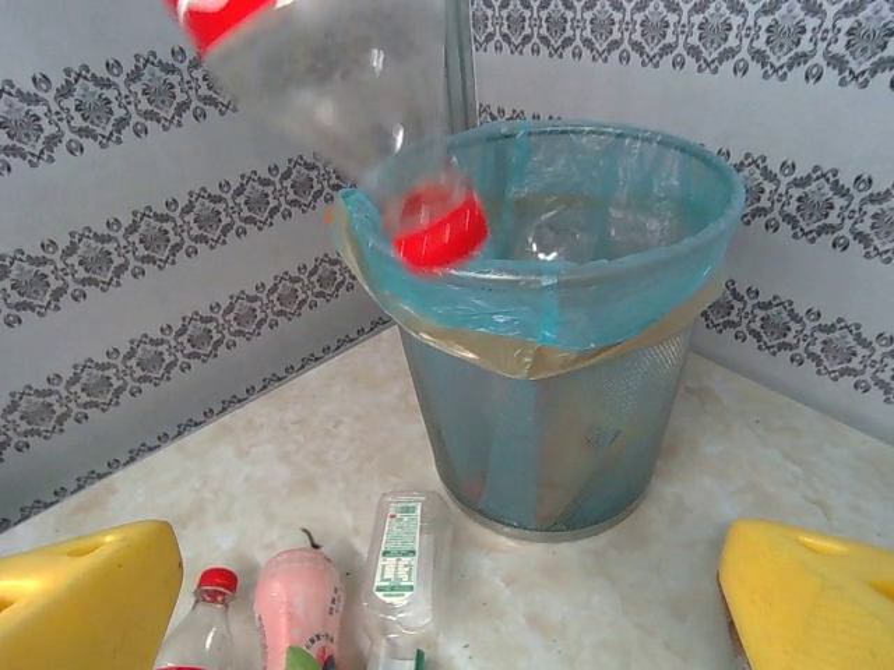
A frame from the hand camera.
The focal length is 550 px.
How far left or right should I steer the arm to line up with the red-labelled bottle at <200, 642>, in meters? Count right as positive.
-0.175

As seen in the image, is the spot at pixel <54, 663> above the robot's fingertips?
no

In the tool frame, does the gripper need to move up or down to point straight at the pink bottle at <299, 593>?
down

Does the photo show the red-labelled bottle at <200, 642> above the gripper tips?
no

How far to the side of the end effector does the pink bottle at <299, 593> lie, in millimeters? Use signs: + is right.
-105

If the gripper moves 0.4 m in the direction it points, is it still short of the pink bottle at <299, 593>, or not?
no

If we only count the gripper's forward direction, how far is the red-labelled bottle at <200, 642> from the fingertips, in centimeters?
18.6

